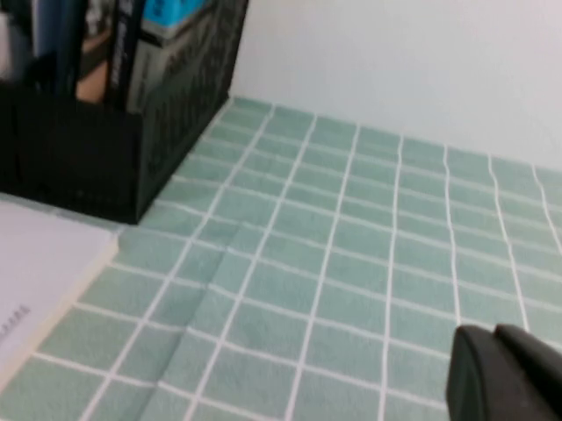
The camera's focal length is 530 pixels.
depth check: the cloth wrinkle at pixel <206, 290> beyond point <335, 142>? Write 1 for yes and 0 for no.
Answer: 0
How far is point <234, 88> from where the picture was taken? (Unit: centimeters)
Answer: 59.5cm
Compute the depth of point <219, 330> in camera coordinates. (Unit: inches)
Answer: 12.3in
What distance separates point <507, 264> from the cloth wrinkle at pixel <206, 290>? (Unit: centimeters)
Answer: 24.5cm
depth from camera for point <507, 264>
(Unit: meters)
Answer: 0.426m
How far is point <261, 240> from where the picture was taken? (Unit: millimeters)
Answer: 392mm
